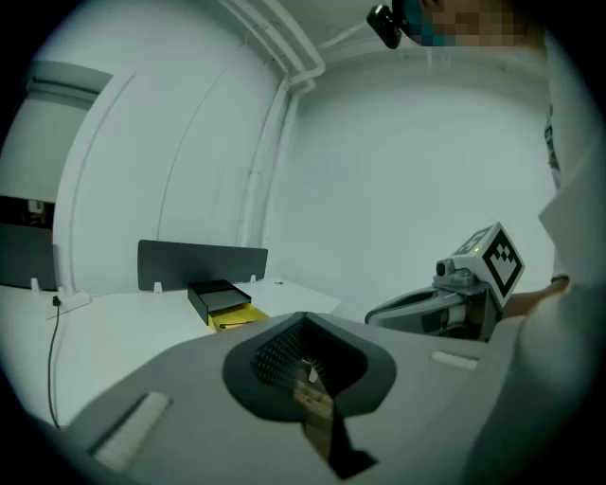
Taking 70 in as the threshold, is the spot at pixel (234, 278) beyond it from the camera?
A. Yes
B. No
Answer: B
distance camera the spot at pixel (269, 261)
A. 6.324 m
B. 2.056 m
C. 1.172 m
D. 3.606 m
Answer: C
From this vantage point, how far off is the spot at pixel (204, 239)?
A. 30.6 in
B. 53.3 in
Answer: A
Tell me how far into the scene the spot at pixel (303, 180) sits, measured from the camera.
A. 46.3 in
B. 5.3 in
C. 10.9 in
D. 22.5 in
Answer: A
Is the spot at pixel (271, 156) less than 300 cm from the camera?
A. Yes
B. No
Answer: A
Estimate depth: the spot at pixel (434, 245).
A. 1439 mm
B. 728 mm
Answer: B
